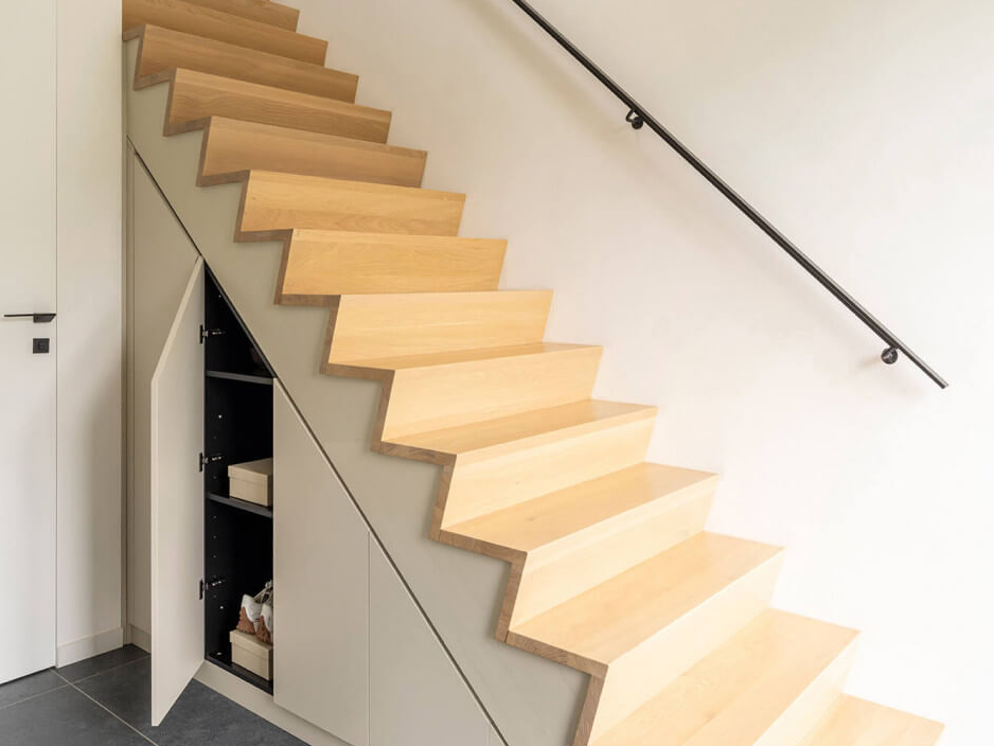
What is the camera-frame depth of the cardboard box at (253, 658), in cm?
240.6
